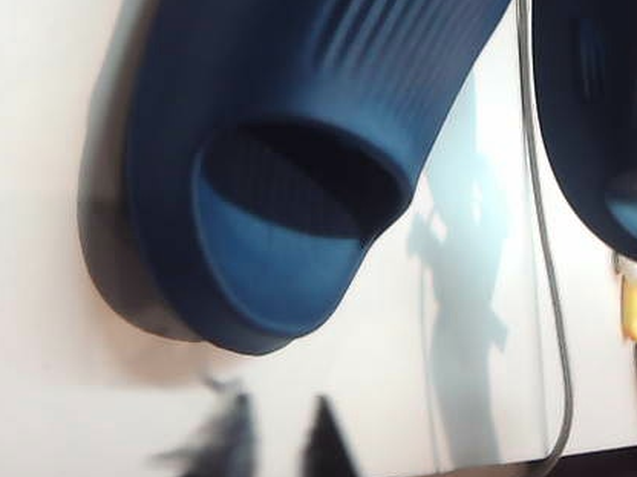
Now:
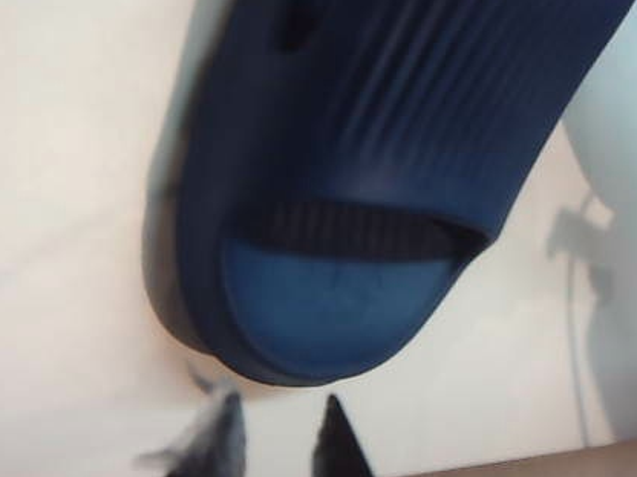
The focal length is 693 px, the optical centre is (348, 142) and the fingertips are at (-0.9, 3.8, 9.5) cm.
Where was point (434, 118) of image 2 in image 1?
[392, 58]
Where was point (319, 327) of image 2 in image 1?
[265, 283]
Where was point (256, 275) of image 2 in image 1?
[216, 216]
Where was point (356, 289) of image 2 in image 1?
[288, 252]
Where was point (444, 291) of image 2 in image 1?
[356, 267]
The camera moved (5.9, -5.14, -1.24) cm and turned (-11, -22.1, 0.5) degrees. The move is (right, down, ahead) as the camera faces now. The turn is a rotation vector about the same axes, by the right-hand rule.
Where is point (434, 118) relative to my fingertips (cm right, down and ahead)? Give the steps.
Same point in image 1: (392, 58)
Lens distortion: small
Corrected for the turn = (392, 58) rotated by (11, 22.1, -0.5) degrees = (691, -103)
Disparity in x = 691 - 434 = 257 px
Pixels from centre = 691 - 348 = 343 px
Depth = (focal length * move right - pixels from centre * move ahead) / disparity = (693 * 5.9 - 343 * (-1.24)) / 257 = (4088.7 - (-425.32)) / 257 = 4514.02 / 257 = 17.6 cm
Right of the camera = (x - centre x) * depth / focal length = (434 - 348) * 17.6 / 693 = 2.2 cm
Down from the camera = (y - centre y) * depth / focal length = (118 - 142) * 17.6 / 693 = -0.6 cm
From the fingertips = (right, down, depth) - fingertips = (2.2, -0.6, 17.6) - (-0.9, 3.8, 9.5) = (3.1, -4.4, 8.1) cm
If I closed now, would that point be between the fingertips? no
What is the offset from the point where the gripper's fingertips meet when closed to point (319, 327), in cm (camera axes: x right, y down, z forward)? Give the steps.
Same point in image 1: (265, 283)
Lens distortion: small
Corrected for the turn = (265, 283) rotated by (11, 22.1, -0.5) degrees = (538, 148)
Disparity in x = 538 - 319 = 219 px
Pixels from centre = 538 - 348 = 190 px
Depth = (focal length * move right - pixels from centre * move ahead) / disparity = (693 * 5.9 - 190 * (-1.24)) / 219 = (4088.7 - (-235.6)) / 219 = 4324.3 / 219 = 19.7 cm
Right of the camera = (x - centre x) * depth / focal length = (319 - 348) * 19.7 / 693 = -0.8 cm
Down from the camera = (y - centre y) * depth / focal length = (327 - 142) * 19.7 / 693 = 5.3 cm
From the fingertips = (right, down, depth) - fingertips = (-0.8, 5.3, 19.7) - (-0.9, 3.8, 9.5) = (0.1, 1.5, 10.2) cm
If I closed now, would that point be between the fingertips? no
